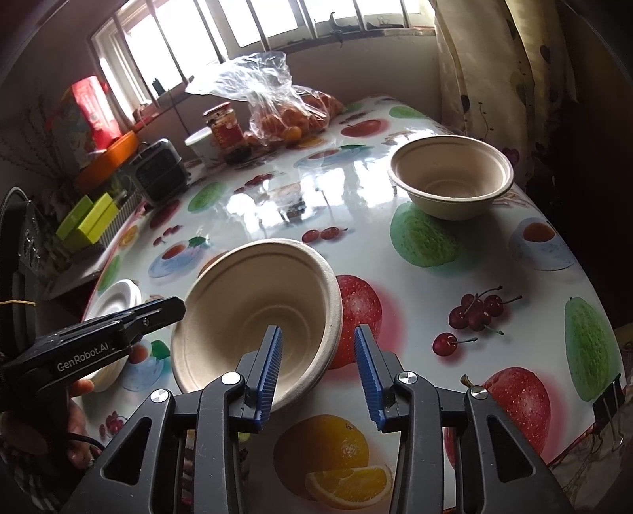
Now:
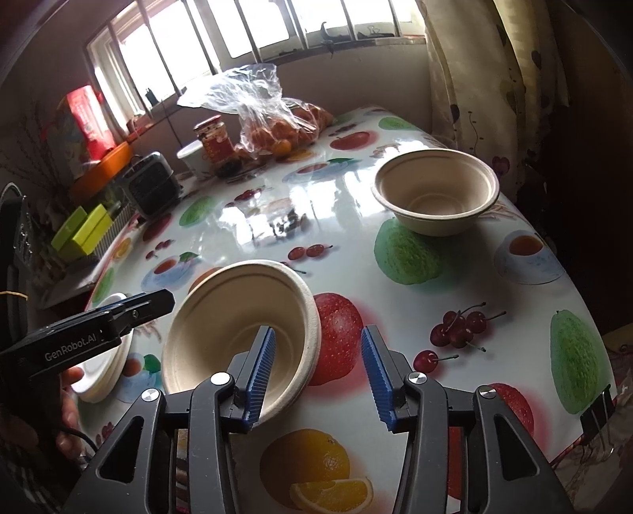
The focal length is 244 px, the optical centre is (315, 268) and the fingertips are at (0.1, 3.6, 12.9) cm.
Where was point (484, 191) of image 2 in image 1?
[498, 177]
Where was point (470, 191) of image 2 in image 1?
[484, 177]
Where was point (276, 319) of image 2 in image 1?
[292, 301]
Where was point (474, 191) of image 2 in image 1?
[488, 177]
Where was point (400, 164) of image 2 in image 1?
[414, 149]
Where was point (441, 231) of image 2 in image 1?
[457, 214]
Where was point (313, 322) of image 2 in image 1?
[335, 299]
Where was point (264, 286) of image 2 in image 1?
[280, 265]
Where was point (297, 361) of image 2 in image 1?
[316, 343]
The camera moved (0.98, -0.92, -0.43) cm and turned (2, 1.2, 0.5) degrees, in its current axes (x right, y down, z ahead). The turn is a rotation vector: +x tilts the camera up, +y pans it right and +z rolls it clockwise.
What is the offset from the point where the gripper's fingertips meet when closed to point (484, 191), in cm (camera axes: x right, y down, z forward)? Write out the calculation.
Same point in image 1: (498, 177)
Lens distortion: too large to triangulate
Depth by eye ≈ 18.9 cm
Right of the camera ≈ 16.7 cm
Down from the camera ≈ -7.6 cm
Offset = (right, down, depth) - fingertips = (16.7, -7.6, 18.9) - (0.1, 3.6, 12.9) = (16.6, -11.2, 6.0) cm
Would the fingertips close on that exact spot? no
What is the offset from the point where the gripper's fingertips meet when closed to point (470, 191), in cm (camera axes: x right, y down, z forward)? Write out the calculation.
Same point in image 1: (484, 177)
Lens distortion: too large to triangulate
Depth by eye ≈ 21.6 cm
Right of the camera ≈ 16.8 cm
Down from the camera ≈ -8.4 cm
Offset = (right, down, depth) - fingertips = (16.8, -8.4, 21.6) - (0.1, 3.6, 12.9) = (16.7, -12.0, 8.7) cm
Would the fingertips close on that exact spot? no
